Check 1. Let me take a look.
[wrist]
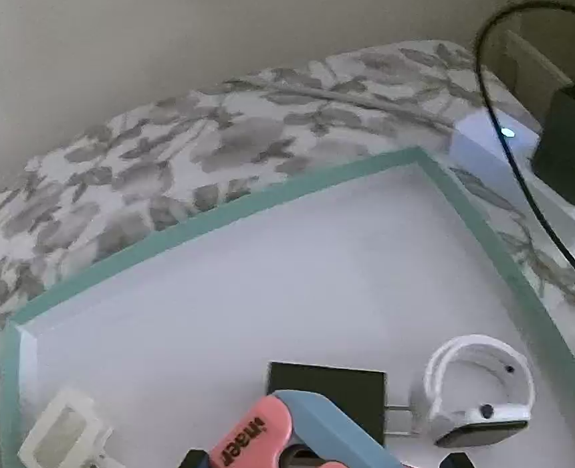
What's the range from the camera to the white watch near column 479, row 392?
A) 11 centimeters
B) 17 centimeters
B
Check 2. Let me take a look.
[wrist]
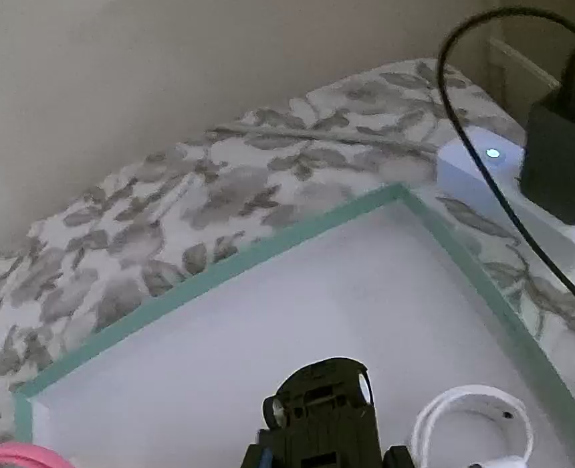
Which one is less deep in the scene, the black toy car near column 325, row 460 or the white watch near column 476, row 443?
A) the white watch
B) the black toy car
B
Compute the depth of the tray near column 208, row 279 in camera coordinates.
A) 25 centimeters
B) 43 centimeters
A
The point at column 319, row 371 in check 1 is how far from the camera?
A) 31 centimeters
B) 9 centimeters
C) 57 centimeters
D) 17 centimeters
D
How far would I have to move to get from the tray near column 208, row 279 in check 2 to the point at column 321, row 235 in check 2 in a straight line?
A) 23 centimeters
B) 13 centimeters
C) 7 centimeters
C
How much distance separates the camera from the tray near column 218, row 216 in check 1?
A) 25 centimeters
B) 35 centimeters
A
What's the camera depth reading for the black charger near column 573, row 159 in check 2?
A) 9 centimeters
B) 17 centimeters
B
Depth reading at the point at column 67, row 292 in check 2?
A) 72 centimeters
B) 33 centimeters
B
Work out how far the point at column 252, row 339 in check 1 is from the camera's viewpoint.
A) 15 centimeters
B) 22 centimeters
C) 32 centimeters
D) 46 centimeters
B
